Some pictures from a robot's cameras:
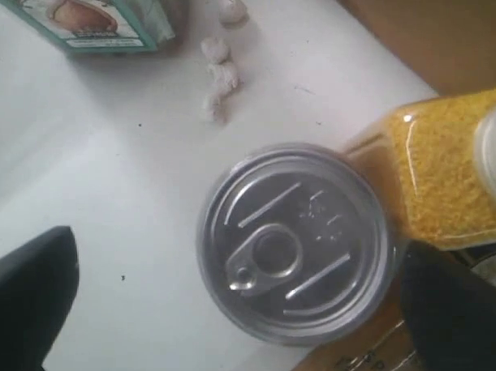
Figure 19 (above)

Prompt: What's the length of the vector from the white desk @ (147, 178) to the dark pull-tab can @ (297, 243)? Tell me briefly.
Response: approx 6.1 inches

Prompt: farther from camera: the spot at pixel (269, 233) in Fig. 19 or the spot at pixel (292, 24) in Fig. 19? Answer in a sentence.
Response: The spot at pixel (292, 24) in Fig. 19 is deeper.

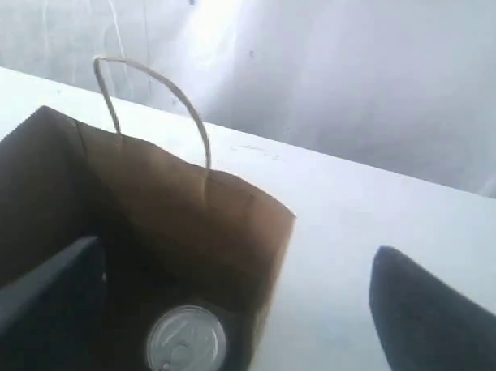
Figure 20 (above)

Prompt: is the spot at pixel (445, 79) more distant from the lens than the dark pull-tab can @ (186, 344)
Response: Yep

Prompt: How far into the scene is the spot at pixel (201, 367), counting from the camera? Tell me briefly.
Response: About 17.5 inches.

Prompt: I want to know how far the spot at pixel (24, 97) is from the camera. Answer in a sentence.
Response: Its depth is about 27.4 inches.

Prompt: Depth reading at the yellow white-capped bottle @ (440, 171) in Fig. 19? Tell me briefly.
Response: Depth: 5.4 inches.

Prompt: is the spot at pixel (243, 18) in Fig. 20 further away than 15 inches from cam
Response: Yep

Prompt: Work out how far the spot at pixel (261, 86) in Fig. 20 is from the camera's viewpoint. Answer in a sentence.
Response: It's about 27.3 inches away.

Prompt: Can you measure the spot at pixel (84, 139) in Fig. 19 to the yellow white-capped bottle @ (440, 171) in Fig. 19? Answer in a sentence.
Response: I'd say 9.3 inches.

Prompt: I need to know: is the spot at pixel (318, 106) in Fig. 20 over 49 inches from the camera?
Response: Nope

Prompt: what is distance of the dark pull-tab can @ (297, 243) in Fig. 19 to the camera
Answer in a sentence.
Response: Its depth is about 6.2 inches.

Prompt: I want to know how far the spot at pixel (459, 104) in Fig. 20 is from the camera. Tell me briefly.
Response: Looks like 25.0 inches.

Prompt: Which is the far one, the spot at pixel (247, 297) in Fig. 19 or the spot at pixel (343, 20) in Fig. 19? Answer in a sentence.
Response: My answer is the spot at pixel (343, 20) in Fig. 19.

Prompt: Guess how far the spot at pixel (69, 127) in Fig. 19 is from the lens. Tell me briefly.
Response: Roughly 11.3 inches from the viewpoint.

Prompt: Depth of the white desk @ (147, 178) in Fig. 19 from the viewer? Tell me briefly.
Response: Around 11.1 inches.

